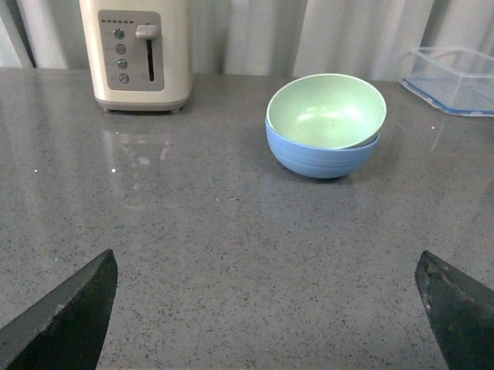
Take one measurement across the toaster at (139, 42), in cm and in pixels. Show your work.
Real size ≈ 14.4 cm
Edges: (86, 44), (189, 42)
Apparent size = √((189 − 86)² + (44 − 42)²) = 103 px
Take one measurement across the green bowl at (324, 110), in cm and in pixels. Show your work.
Real size ≈ 13.2 cm
Edges: (267, 111), (386, 111)
Apparent size = 386 − 267 = 119 px
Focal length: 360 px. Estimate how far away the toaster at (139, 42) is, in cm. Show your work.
Distance = focal length × real size ÷ apparent size = 360 × 14.4 ÷ 103 = 50.3 cm
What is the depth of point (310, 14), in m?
0.719
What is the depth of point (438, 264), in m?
0.092
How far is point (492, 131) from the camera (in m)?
0.586
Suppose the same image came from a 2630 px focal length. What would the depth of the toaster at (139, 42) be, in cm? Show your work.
Distance = focal length × real size ÷ apparent size = 2630 × 14.4 ÷ 103 = 367.7 cm
